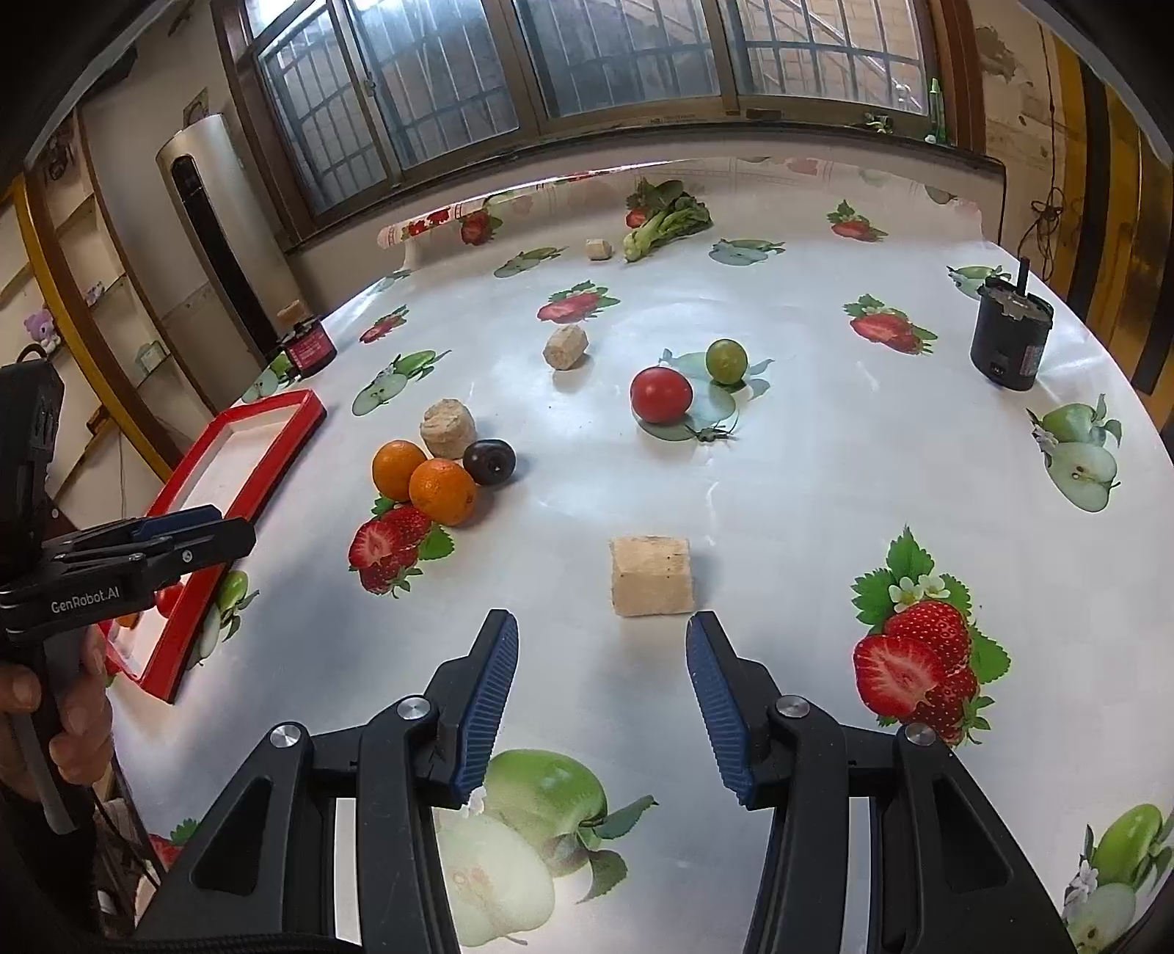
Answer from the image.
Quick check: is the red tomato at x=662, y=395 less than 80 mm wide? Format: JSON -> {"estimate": true}
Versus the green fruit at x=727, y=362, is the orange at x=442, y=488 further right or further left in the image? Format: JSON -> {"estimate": "left"}
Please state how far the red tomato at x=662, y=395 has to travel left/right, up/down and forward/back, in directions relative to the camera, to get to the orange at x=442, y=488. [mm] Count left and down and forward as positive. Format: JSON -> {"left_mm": 109, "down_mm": 49, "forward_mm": -20}
